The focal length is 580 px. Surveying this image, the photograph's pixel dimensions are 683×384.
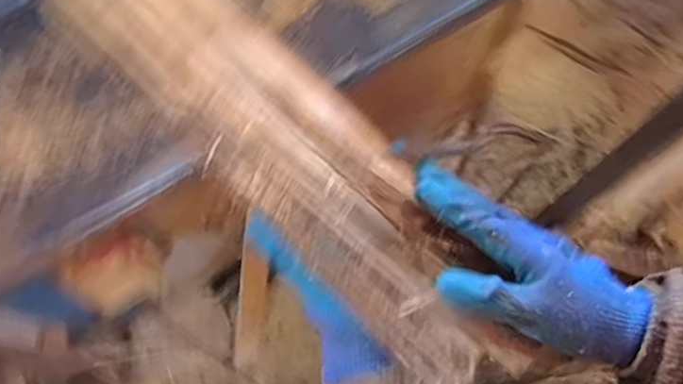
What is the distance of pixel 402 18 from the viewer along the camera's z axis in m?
0.55

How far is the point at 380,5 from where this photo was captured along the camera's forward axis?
54.6cm

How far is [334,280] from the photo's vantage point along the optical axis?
414 millimetres

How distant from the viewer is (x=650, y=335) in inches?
14.57

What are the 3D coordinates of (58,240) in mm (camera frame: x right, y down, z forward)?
(-237, 40, 478)

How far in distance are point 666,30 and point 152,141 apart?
5.008 ft

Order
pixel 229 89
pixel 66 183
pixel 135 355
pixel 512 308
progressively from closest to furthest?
pixel 512 308, pixel 229 89, pixel 66 183, pixel 135 355

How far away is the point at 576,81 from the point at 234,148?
1236mm

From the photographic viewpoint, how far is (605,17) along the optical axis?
5.107 feet

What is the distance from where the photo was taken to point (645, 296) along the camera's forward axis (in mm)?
390

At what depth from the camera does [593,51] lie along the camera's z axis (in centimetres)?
153.9

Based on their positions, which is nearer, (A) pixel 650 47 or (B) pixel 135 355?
(B) pixel 135 355

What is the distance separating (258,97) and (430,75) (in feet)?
2.16

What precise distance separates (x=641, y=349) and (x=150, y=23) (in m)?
0.43

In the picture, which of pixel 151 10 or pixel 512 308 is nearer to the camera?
pixel 512 308

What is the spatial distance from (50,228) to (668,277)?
18.72 inches

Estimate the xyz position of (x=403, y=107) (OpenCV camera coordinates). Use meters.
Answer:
(0.114, -0.158, 1.073)

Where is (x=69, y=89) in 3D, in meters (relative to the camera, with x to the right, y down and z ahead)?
(-0.246, -0.093, 0.513)

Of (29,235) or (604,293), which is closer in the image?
(604,293)

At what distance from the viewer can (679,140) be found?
38.33 inches

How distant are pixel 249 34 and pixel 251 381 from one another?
3.135 feet

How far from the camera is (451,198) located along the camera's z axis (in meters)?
0.42

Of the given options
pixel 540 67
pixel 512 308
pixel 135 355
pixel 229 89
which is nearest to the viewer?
pixel 512 308
